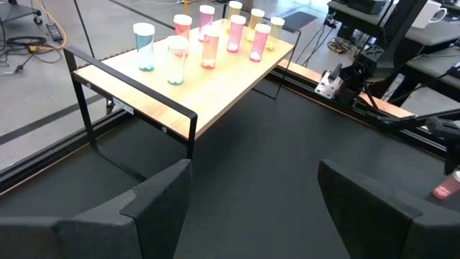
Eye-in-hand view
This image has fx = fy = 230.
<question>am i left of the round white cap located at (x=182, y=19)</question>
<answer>no</answer>
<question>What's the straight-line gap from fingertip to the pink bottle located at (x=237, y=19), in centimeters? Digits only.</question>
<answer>38</answer>
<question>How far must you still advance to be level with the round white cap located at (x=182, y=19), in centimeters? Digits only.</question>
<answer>31</answer>
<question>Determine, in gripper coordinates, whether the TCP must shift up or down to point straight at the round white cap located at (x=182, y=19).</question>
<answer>up</answer>
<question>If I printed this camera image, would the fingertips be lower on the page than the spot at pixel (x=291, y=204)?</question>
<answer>no</answer>
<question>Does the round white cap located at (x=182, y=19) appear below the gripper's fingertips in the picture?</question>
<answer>no</answer>
